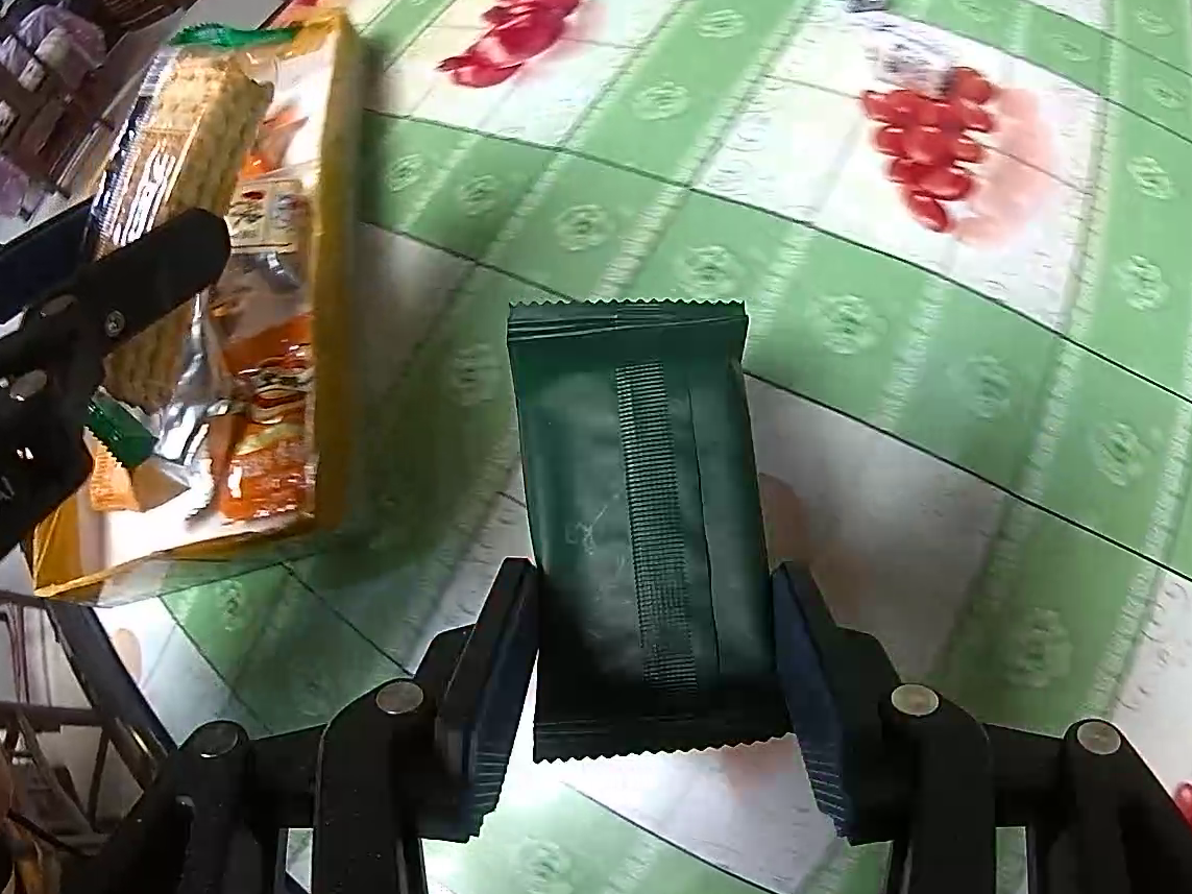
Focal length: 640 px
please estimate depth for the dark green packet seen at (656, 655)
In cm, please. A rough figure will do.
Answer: 11 centimetres.
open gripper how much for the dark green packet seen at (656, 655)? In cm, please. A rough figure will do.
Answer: 4 centimetres.
